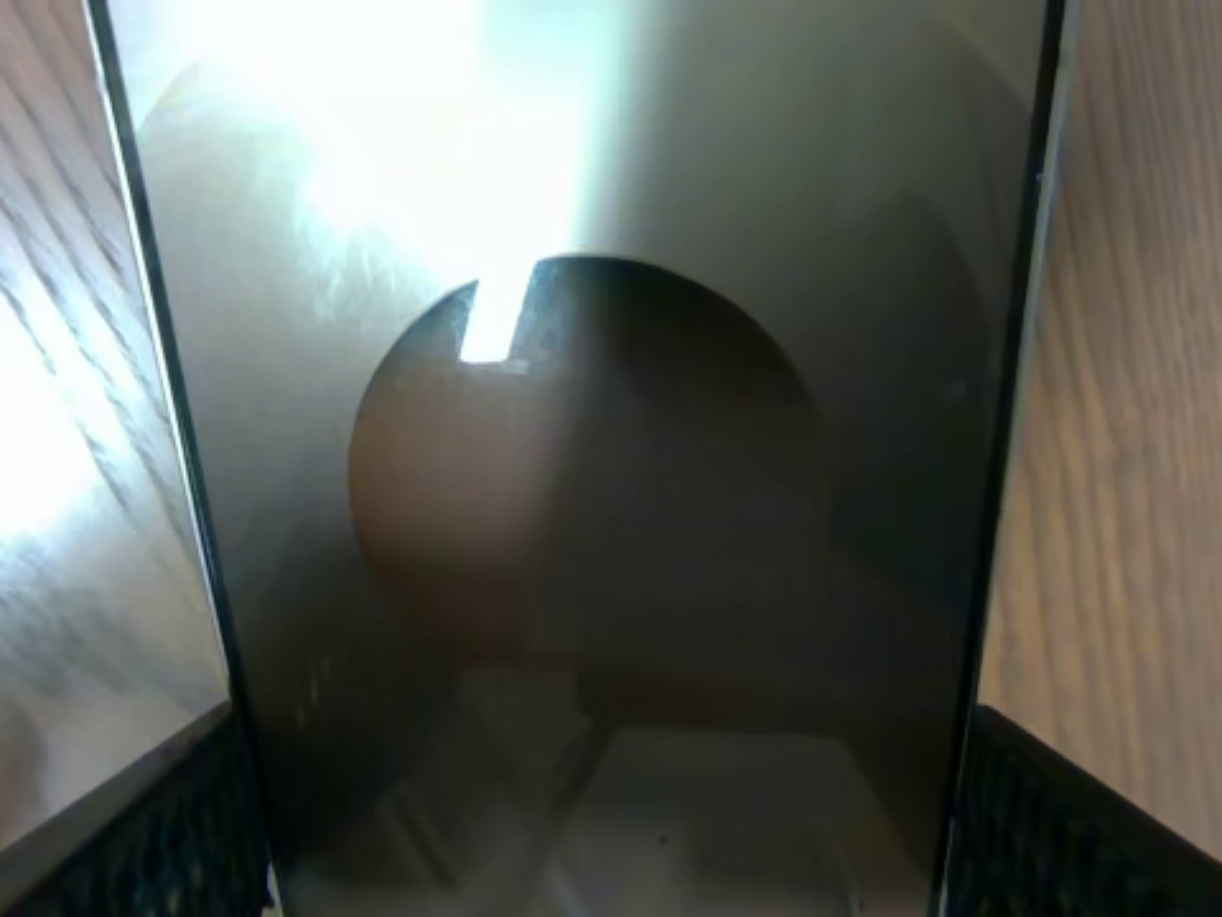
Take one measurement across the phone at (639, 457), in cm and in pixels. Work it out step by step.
Physical size ≈ 7.7 cm
Edges: (184, 457), (1006, 457)
Size in the image = 1006 - 184 = 822 px
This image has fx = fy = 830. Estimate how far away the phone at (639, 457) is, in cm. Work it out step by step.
Depth = focal length × physical size / size in the image = 830 × 7.7 / 822 = 7.8 cm
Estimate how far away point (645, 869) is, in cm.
9.2
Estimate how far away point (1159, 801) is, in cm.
31.0
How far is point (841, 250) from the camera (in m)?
0.070
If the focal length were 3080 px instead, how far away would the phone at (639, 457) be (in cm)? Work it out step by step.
Depth = focal length × physical size / size in the image = 3080 × 7.7 / 822 = 28.9 cm
